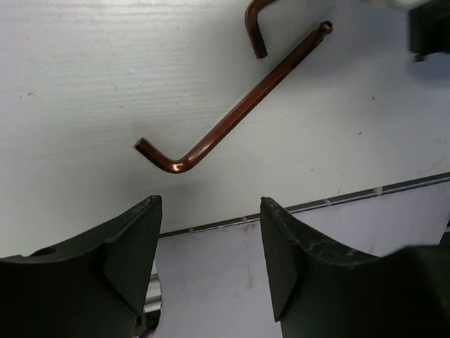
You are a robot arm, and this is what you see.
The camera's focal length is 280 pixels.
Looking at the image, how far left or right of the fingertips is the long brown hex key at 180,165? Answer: 3 cm left
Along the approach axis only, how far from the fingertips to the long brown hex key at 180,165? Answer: 7 cm
